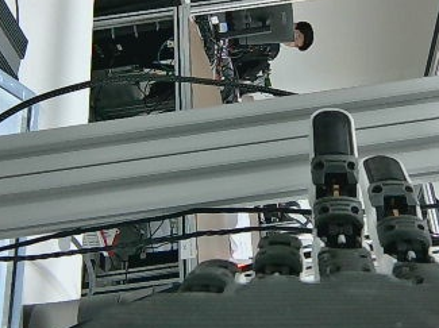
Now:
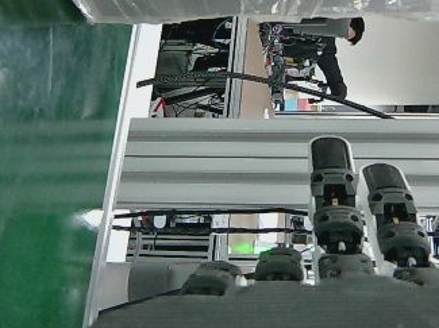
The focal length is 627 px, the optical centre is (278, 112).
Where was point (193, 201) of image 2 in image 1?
[97, 215]
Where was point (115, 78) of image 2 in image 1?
out of view
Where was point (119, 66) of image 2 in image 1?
out of view
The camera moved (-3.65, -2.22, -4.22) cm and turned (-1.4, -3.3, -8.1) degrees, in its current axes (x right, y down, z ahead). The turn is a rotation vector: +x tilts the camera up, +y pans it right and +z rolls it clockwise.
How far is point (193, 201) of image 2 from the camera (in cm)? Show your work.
In image 1: (97, 215)
Lens distortion: small
Corrected for the turn = (97, 215) rotated by (1.4, 3.3, 8.1) degrees = (125, 174)
Shift in x = 125 − 193 = -68 px
Pixels from centre = 125 − 278 = -153 px
Depth = (focal length × move right − pixels from centre × move ahead) / shift = (627 × (-3.65) − (-153) × (-4.22)) / (-68) = (-2288.55 − 645.66) / (-68) = -2934.21 / (-68) = 43.2 cm
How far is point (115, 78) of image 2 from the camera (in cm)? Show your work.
In image 1: out of view, so can't triangulate
Depth ≈ 29.0 cm
